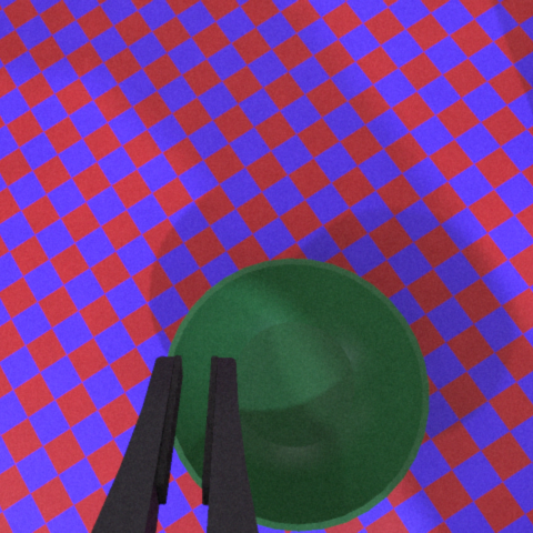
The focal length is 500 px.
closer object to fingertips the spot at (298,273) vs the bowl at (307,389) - the spot at (298,273)
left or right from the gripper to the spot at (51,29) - left
